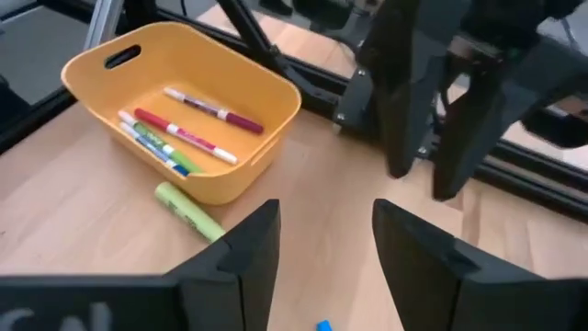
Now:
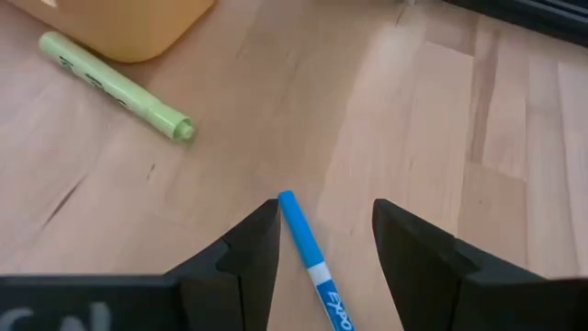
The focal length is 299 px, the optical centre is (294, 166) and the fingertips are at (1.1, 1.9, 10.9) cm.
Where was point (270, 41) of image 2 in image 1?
[311, 193]
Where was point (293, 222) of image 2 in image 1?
out of view
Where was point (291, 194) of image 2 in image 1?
[327, 322]
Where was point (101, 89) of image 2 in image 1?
[193, 227]
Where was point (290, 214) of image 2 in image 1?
out of view
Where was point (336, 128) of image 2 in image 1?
[360, 266]
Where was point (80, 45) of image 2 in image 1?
[182, 191]
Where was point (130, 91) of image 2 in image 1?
[210, 226]
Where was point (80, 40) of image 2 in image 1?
[182, 188]
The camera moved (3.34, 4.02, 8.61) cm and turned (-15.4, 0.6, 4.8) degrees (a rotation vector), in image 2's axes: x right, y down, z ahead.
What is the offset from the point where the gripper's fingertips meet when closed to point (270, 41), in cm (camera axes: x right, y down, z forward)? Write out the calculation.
In image 1: (311, 193)
Lens distortion: small
With the camera's turn undone = (311, 193) rotated by (15.4, -0.6, -4.8) degrees = (307, 111)
Shift in y = 111 - 41 = 70 px
Pixels from centre = 111 - 166 = -55 px
Depth = (focal length · move down - pixels from centre · move ahead) / shift = (299 · 4.02 - (-55) · 8.61) / 70 = (1201.98 - (-473.55)) / 70 = 1675.53 / 70 = 23.9 cm
Right of the camera = (x - centre x) · depth / focal length = (270 - 294) · 23.9 / 299 = -1.9 cm
Down from the camera = (y - centre y) · depth / focal length = (41 - 166) · 23.9 / 299 = -10.0 cm
Offset = (right, down, depth) - fingertips = (-1.9, -10.0, 23.9) - (1.1, 1.9, 10.9) = (-3.0, -11.9, 13.0) cm
If I closed now, would that point be between the fingertips? no
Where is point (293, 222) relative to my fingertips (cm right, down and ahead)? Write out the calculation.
In image 1: out of view, so can't triangulate
Estimated depth ≈ 18.2 cm
Right of the camera = (x - centre x) · depth / focal length = (293 - 294) · 18.2 / 299 = -0.1 cm
Down from the camera = (y - centre y) · depth / focal length = (222 - 166) · 18.2 / 299 = 3.4 cm
Offset = (right, down, depth) - fingertips = (-0.1, 3.4, 18.2) - (1.1, 1.9, 10.9) = (-1.2, 1.5, 7.3) cm
If I closed now, would that point be between the fingertips? no
